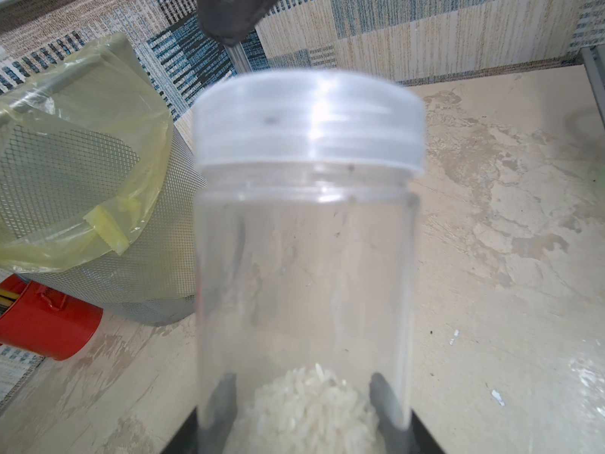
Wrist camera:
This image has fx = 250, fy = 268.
Which lies at a shorter distance from the camera: the point at 446,91 or the point at 449,297? Return JSON.
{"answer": "point at 449,297"}
Is the point at 604,246 less than 10cm out from the lens? Return JSON.
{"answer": false}
How far from the camera would you say the point at 236,355 is (centimetres)? Return JSON.
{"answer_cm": 6.3}
